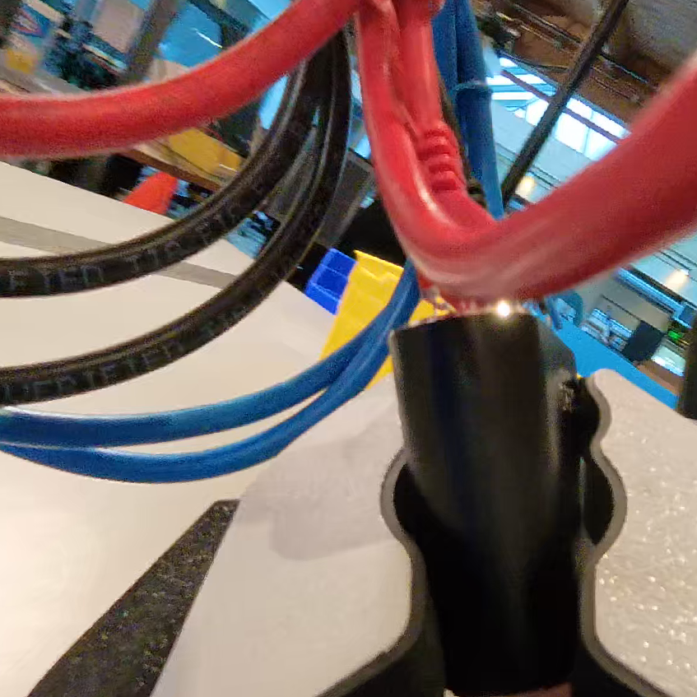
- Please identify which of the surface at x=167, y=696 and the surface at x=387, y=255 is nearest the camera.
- the surface at x=167, y=696
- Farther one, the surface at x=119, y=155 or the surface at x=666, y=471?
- the surface at x=119, y=155
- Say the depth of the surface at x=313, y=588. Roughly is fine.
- 8 cm
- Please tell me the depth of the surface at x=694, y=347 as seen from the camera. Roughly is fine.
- 26 cm
